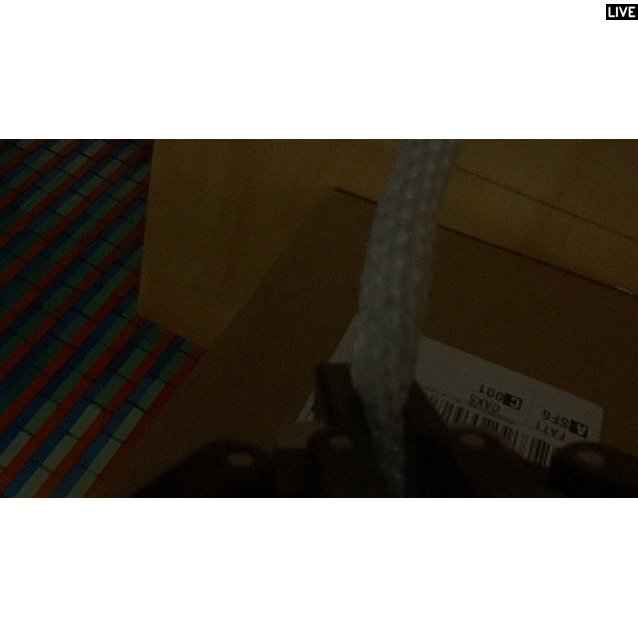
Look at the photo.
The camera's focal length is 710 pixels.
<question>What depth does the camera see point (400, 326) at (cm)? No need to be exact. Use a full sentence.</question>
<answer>In this image, the depth of point (400, 326) is roughly 16 centimetres.</answer>
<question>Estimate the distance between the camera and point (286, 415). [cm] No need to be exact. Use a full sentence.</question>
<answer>From the look of it, point (286, 415) is 26 centimetres from the camera.</answer>
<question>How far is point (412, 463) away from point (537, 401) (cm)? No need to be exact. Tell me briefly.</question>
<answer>Point (412, 463) and point (537, 401) sit about 15 centimetres from each other.</answer>
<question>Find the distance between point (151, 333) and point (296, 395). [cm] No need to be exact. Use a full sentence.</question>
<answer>Taking depth into account, point (151, 333) and point (296, 395) are 58 centimetres apart.</answer>
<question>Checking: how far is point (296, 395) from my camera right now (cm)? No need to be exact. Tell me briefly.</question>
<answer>Along the camera's viewing axis, point (296, 395) is 27 centimetres out.</answer>
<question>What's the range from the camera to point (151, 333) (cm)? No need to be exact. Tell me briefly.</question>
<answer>In camera coordinates, point (151, 333) has a depth of 82 centimetres.</answer>
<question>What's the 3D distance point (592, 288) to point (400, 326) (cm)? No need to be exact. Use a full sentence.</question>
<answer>Taking depth into account, point (592, 288) and point (400, 326) are 22 centimetres apart.</answer>
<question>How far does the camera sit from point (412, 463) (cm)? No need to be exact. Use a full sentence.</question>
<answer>The estimated depth of point (412, 463) from the camera is 15 centimetres.</answer>
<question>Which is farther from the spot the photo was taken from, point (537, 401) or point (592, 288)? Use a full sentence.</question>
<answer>Out of point (537, 401) and point (592, 288), the one further from the camera is point (592, 288).</answer>
